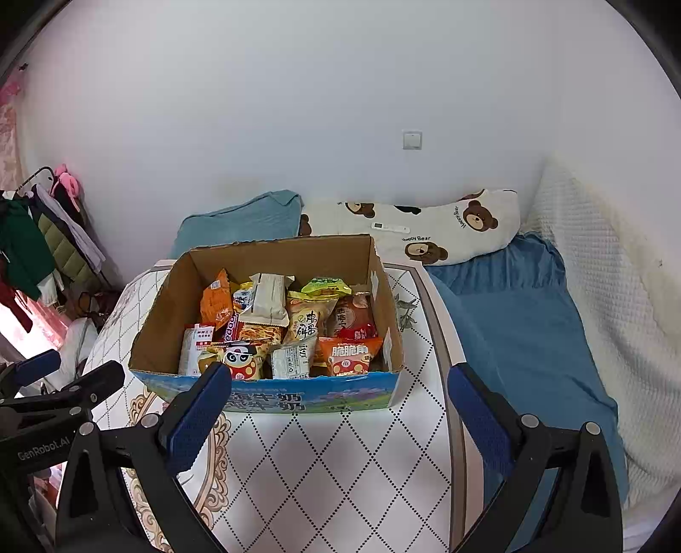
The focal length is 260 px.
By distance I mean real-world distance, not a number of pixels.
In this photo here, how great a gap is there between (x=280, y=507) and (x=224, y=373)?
0.268 metres

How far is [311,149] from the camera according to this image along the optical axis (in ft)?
3.307

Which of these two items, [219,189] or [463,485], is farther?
[219,189]

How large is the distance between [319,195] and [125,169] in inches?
44.69

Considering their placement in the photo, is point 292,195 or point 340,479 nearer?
point 340,479

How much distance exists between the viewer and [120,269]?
153.2 centimetres

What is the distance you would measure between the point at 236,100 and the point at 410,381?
1.169 metres

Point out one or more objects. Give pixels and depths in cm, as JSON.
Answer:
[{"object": "blue sheet", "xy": [524, 323], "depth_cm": 73.2}, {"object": "orange pack", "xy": [351, 355], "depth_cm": 32.1}]

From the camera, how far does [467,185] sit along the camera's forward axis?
1.047 metres

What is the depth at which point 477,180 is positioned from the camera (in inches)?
40.19

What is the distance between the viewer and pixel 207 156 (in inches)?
40.00

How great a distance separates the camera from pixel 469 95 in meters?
0.759

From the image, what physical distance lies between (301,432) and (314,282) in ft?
0.733

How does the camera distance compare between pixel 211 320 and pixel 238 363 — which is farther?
pixel 211 320

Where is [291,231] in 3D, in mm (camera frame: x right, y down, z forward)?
(-196, -247, 1094)

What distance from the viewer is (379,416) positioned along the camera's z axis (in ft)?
1.014

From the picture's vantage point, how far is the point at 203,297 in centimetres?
40.6

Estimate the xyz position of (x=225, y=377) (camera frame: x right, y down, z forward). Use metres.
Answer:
(-0.049, 0.039, 0.103)
